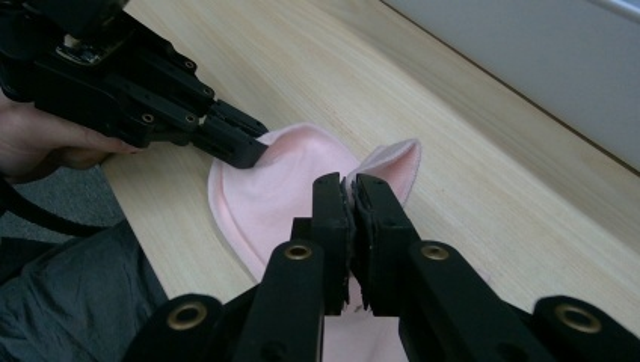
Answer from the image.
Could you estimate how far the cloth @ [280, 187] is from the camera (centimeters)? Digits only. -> 20.1
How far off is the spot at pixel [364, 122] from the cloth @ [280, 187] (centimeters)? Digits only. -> 7.5
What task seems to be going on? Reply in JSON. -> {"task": "handling or folding a piece of fabric with two grippers"}
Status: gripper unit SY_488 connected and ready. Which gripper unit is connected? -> SY_488
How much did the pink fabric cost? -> Can't tell from the photo.
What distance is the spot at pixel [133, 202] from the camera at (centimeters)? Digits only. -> 21.7
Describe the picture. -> Two black grippers, one with a person's hand beside it, are at a piece of pink fabric on a light wooden surface.
